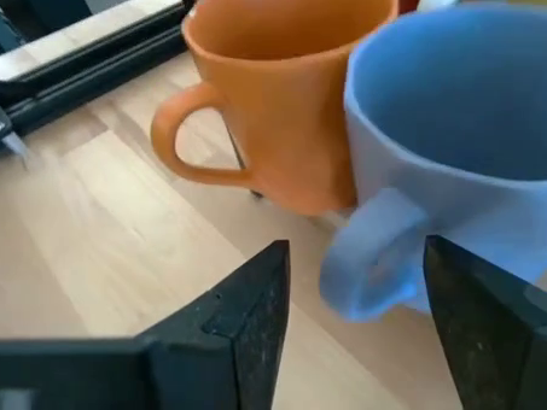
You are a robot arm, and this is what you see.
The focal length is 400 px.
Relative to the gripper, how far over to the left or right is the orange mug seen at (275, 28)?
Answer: 3.1 cm left
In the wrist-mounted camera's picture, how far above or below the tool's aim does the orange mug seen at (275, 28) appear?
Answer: 6.4 cm up
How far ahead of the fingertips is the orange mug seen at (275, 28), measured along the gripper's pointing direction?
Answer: approx. 9.9 cm
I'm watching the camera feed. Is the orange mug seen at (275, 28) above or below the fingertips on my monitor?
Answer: above
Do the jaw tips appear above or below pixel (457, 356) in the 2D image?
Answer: above
